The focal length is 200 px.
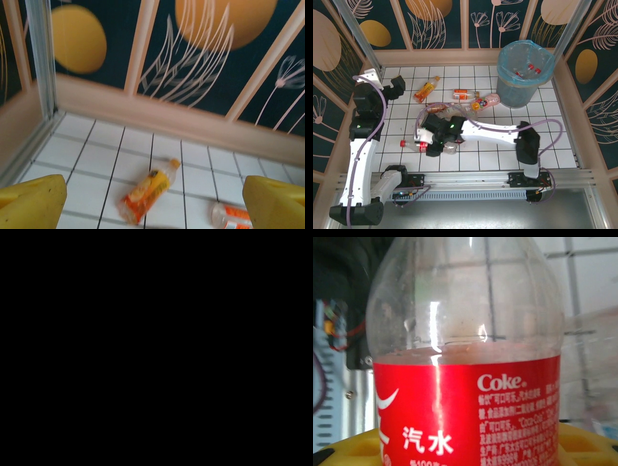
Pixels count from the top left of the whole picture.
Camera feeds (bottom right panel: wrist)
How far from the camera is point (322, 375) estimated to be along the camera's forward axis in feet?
0.806

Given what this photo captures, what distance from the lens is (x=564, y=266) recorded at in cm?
24.0

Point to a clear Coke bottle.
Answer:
[468,382]

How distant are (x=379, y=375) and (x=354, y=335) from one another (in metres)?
0.221

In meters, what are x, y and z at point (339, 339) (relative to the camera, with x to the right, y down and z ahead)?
(-0.159, -0.016, 0.245)

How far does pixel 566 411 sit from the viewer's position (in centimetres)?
22.0

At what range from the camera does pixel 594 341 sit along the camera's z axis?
227 mm

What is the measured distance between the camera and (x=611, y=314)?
229mm

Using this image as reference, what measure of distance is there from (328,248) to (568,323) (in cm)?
23.7

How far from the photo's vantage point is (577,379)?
0.731 feet

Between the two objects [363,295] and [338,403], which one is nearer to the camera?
[363,295]

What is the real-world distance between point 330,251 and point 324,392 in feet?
0.623

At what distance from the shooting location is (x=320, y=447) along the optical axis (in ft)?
0.773

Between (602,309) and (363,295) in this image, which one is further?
(602,309)

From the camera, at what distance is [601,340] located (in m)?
0.226

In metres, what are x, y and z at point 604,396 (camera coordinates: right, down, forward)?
(0.158, 0.051, 0.218)

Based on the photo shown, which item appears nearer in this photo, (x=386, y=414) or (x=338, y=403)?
(x=386, y=414)

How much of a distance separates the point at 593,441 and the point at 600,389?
0.191 m
